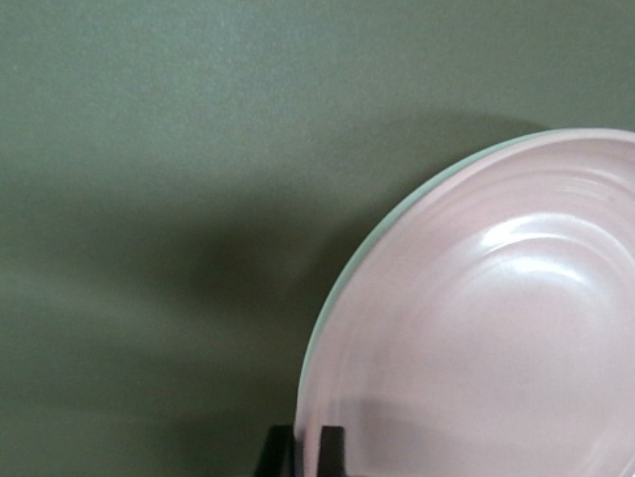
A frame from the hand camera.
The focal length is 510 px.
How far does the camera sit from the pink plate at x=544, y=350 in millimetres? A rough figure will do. 170 millimeters
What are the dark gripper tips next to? the rim of a pink plate
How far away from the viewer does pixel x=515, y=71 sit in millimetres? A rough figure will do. 175 millimeters
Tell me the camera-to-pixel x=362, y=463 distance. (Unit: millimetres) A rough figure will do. 160 millimeters
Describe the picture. A shiny pink plate with a pale green outer edge, partly out of frame, is seen against a dull green surface, with two dark gripper tips at its rim.
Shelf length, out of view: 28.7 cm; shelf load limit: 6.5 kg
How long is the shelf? 28.7 cm
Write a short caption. Gripper at the edge of a pink plate
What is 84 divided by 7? 12
